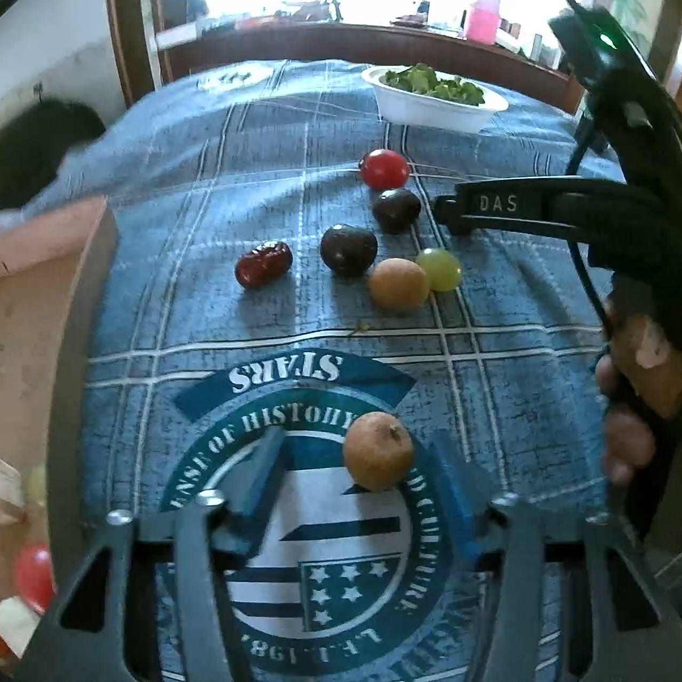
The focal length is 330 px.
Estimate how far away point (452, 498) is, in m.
0.084
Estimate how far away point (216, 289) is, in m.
0.161
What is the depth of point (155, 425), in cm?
12.2
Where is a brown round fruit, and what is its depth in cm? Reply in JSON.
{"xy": [378, 445], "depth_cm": 10.5}
